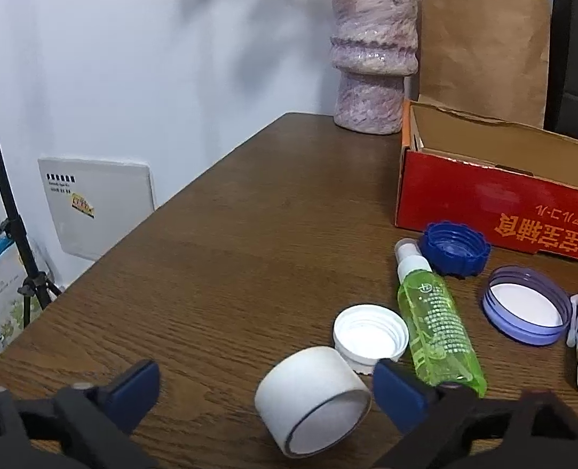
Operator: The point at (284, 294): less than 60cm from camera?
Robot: yes
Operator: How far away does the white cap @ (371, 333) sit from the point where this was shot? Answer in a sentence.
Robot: In camera coordinates, the white cap @ (371, 333) has a depth of 20.5cm.
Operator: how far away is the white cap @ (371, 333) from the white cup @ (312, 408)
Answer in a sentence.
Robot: In the real scene, the white cup @ (312, 408) and the white cap @ (371, 333) are separated by 7.9cm, point to point.
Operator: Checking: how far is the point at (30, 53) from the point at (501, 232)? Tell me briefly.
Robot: Straight-line distance, the point at (30, 53) to the point at (501, 232): 111.8cm.
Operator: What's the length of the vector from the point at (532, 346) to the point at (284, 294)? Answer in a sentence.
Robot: The actual distance between the point at (532, 346) and the point at (284, 294) is close to 16.9cm.
